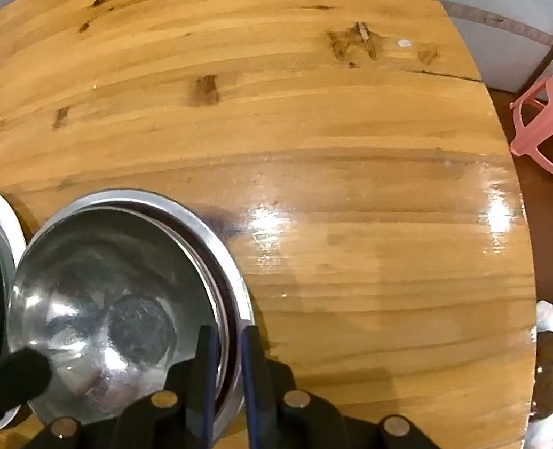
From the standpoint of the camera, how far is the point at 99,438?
0.057 metres

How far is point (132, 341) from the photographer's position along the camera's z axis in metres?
0.136

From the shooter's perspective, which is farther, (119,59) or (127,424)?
(119,59)

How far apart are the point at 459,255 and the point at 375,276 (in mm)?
63

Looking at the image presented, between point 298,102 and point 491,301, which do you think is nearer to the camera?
point 491,301

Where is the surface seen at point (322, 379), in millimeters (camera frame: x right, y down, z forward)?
(30, 90, 175)

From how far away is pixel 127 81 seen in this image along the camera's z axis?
9.43 inches

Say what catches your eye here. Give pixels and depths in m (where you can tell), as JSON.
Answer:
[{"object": "large steel bowl", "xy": [109, 315], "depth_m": 0.135}, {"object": "round wooden table", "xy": [279, 139], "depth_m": 0.216}, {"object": "wider steel bowl", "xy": [226, 245]}]

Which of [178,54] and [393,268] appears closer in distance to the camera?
[393,268]

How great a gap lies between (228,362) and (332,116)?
0.173 meters

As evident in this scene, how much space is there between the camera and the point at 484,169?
0.205 metres

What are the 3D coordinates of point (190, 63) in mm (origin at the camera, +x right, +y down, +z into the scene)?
(-66, -134, 239)

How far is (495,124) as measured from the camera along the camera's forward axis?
0.704 feet

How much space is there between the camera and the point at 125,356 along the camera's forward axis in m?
0.134

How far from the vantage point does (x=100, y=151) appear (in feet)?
0.729

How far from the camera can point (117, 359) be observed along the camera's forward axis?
133 mm

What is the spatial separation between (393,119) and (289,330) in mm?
160
